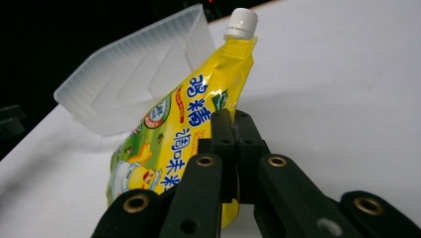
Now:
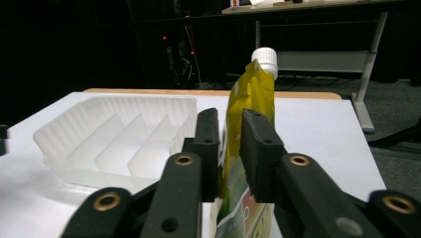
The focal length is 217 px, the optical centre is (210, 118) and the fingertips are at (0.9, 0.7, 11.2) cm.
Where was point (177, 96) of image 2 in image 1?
[177, 15]
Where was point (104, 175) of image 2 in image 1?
[128, 108]
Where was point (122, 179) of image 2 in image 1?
[146, 105]
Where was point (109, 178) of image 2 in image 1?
[134, 110]
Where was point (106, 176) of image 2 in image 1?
[130, 108]
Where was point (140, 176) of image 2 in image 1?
[161, 94]
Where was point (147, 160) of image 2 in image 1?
[165, 78]
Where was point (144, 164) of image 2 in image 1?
[163, 82]
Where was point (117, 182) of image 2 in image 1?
[142, 111]
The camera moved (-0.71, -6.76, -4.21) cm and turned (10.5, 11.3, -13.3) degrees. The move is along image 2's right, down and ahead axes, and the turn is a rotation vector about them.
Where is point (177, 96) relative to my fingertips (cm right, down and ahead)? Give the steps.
Match in image 1: (177, 15)
Lens distortion: small
Corrected for the turn = (177, 15) rotated by (-10.5, -11.3, 13.3) degrees = (155, 48)
Parallax in y = 48 - 96 = -48 px
Pixels from centre = 48 - 118 = -70 px
Depth = (focal length · move down - pixels from centre · move ahead) / parallax = (217 · (-6.76) - (-70) · (-4.21)) / (-48) = (-1466.92 - 294.7) / (-48) = -1761.62 / (-48) = 36.7 cm
Right of the camera = (x - centre x) · depth / focal length = (177 - 210) · 36.7 / 217 = -5.6 cm
Down from the camera = (y - centre y) · depth / focal length = (96 - 118) · 36.7 / 217 = -3.7 cm
Offset = (right, down, depth) - fingertips = (-5.6, -3.7, 36.7) - (0.9, 0.7, 11.2) = (-6.5, -4.4, 25.5) cm
Between the fingers? no
